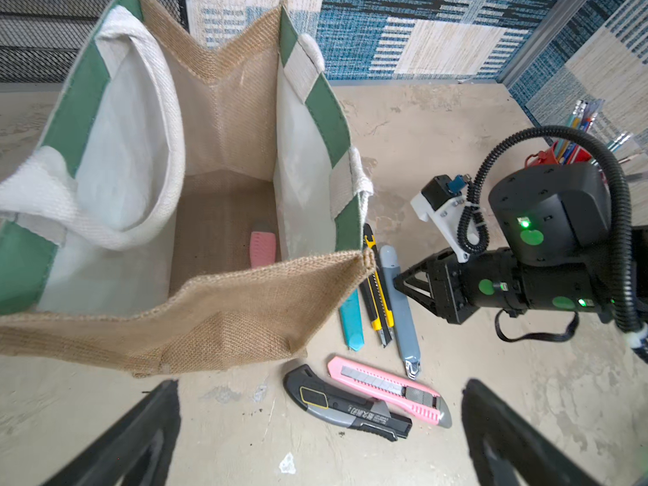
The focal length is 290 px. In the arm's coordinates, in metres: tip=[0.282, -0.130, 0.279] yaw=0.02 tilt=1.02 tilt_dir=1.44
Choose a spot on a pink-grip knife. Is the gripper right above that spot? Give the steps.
Pink-grip knife: at (386, 387)
Spot straight below the gripper: (266, 405)
Gap right in the picture ≈ 0.143 m
Gap up in the picture ≈ 0.017 m
Picture right, in the arm's axes = (cos(yaw), sin(yaw)) = (cos(0.02), sin(0.02)) = (1.000, 0.020)
Picture up, in the arm's axes = (-sin(yaw), cos(yaw)) = (-0.020, 1.000)
Move = gap right × picture right + gap up × picture up = 0.143 × (1.000, 0.020) + 0.017 × (-0.020, 1.000) = (0.143, 0.020) m
Target = tip + move = (0.282, -0.130) + (0.143, 0.020) = (0.425, -0.110) m
Distance to move = √(0.143² + 0.020²) = 0.144 m
Lined up (within 0.02 m)? 0.144 ≥ 0.02, so no
